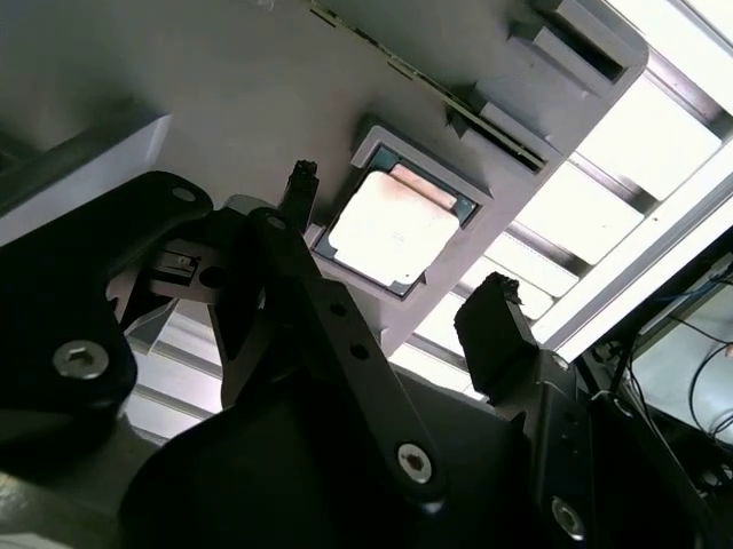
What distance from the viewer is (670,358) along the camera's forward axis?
119.1cm

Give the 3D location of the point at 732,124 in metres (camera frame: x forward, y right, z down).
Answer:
(0.181, 0.148, -0.060)

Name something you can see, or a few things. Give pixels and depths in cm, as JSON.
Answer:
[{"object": "cpu", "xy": [397, 228], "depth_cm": 18.3}]

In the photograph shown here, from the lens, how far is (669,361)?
119.9cm

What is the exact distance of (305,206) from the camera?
0.420 feet

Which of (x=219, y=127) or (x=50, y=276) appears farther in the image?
(x=219, y=127)

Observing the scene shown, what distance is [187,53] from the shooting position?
16.3 centimetres

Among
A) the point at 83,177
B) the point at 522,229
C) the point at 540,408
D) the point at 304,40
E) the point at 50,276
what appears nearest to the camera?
the point at 50,276

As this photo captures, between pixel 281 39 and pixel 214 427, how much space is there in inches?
5.62

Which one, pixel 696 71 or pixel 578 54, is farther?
pixel 696 71

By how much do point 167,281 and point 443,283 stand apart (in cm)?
14.2

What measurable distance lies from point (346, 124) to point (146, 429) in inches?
9.31

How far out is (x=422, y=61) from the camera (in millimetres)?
163

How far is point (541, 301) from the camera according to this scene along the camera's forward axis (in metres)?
0.23

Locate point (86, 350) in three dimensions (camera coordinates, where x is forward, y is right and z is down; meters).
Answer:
(0.061, -0.038, 0.011)

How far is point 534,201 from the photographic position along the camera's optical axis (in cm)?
19.9

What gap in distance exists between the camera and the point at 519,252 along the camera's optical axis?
0.21 meters

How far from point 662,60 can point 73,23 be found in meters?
0.21
